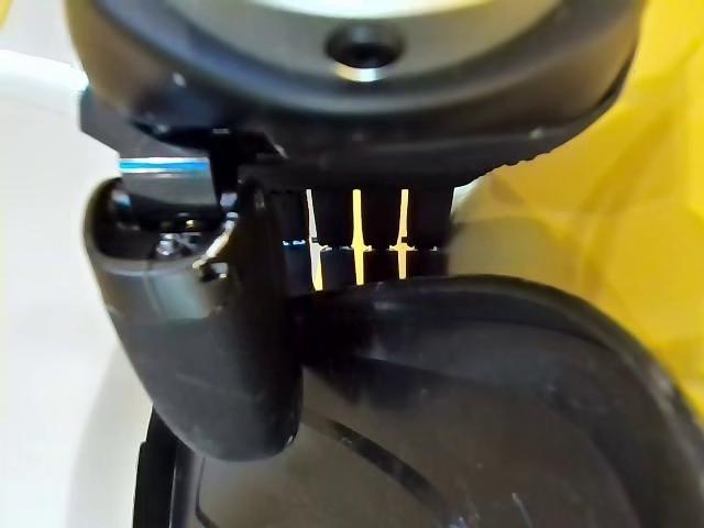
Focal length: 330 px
### whats closer to the camera the spot at (356, 198) or the spot at (361, 169)
the spot at (361, 169)

### Find the distance between the spot at (145, 374) and the camera. Give it in millimeters.
around 62mm

### Estimate how far from the lens the spot at (671, 205) is. Give it in millimeters.
around 122mm

### Can you tell how far the spot at (168, 413) is from the camera? Give it in millimeters.
around 68mm

### Which one is more distant from the lens: the spot at (349, 248) or the spot at (430, 317)?
the spot at (349, 248)

